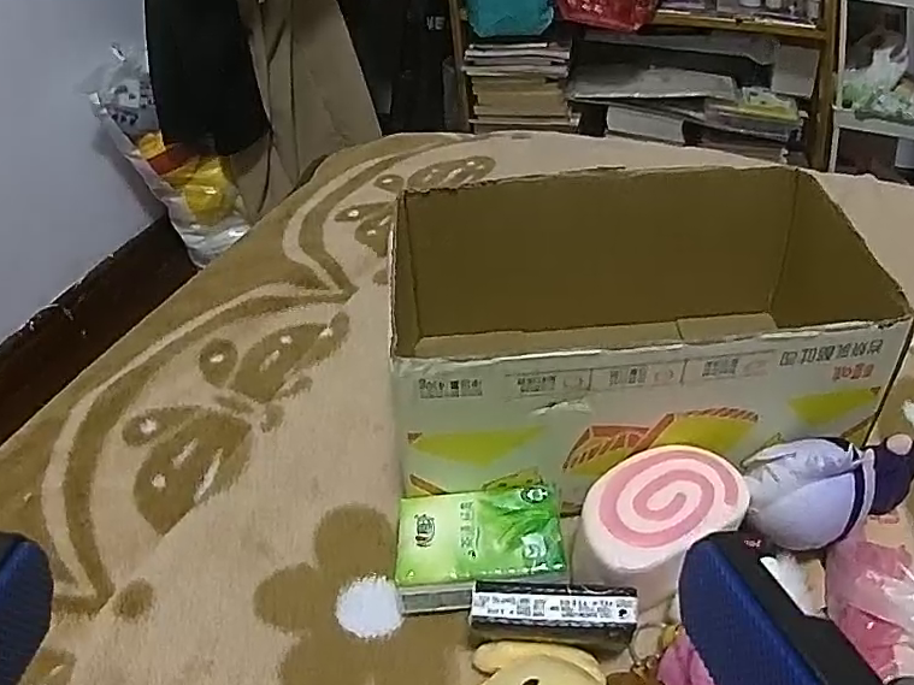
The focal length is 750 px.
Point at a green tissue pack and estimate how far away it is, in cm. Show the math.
Pixel: (487, 536)
Edge pixels: (396, 558), (562, 538)
Size in the image = √((562 − 396)² + (558 − 538)²) = 167 px
Actual size ≈ 7.3 cm
Distance = focal length × actual size / size in the image = 750 × 7.3 / 167 = 32.8 cm
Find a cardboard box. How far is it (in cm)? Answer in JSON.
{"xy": [573, 324], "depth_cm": 45.6}
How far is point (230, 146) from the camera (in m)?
1.293
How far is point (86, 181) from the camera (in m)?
1.326
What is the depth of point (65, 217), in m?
1.306
